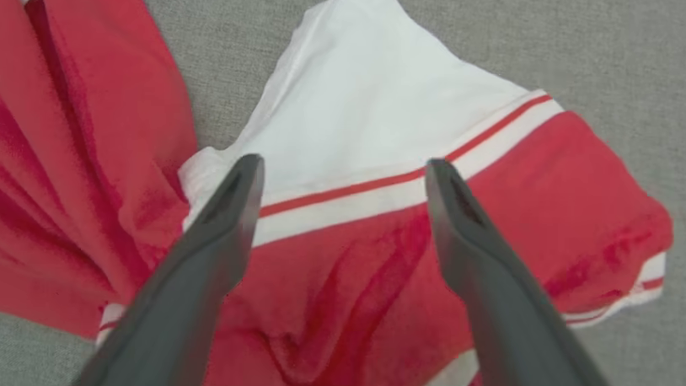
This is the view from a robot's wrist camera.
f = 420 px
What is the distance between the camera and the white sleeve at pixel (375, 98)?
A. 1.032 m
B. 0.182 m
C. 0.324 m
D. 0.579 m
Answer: B
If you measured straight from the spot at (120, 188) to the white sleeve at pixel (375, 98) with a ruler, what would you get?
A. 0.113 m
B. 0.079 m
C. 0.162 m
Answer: A
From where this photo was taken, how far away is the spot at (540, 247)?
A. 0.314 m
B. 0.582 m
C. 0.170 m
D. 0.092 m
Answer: C
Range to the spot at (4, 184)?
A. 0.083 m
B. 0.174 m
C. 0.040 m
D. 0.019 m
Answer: B
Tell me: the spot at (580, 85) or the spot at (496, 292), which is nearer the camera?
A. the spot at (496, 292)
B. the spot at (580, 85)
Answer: A
